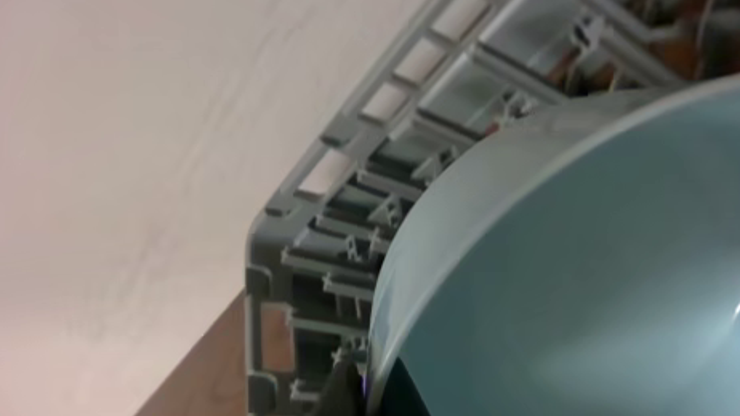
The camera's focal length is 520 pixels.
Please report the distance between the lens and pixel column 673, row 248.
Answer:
around 14 cm
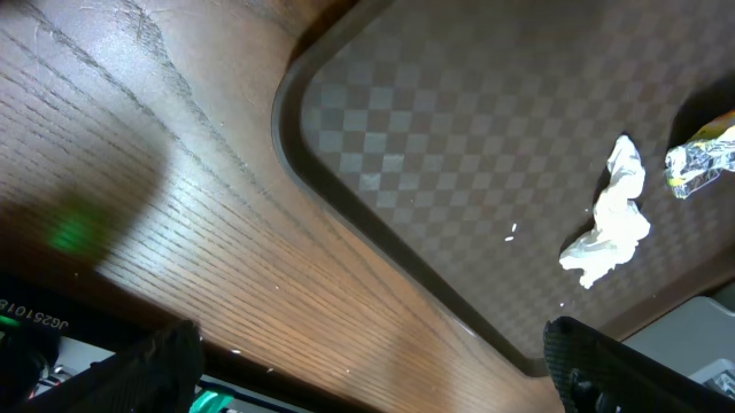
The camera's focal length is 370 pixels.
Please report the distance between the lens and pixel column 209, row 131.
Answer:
around 19 cm
